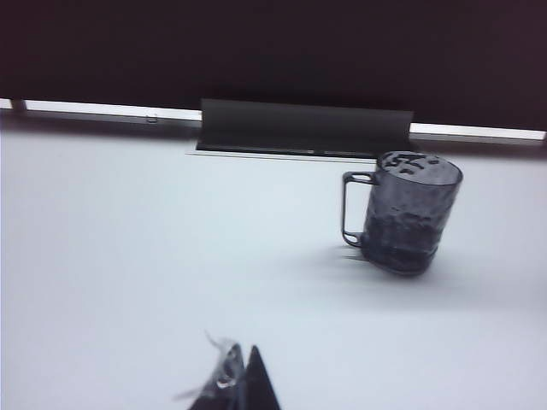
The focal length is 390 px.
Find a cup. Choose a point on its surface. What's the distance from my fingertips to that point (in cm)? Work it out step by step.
Where the fingertips would meet: at (242, 361), depth ≈ 9.5 cm
Cup: at (408, 212), depth ≈ 34.5 cm
Forward = object depth - fingertip depth = 34.5 - 9.5 = 25.0 cm
Right of the fingertips ≈ 12.3 cm
Down from the fingertips ≈ -3.2 cm
Total distance = √(forward² + right² + down²) = √(25.0² + 12.3² + (-3.2)²) = 28.0 cm
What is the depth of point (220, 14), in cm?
60.3
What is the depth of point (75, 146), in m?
0.574
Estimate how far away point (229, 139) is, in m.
0.635
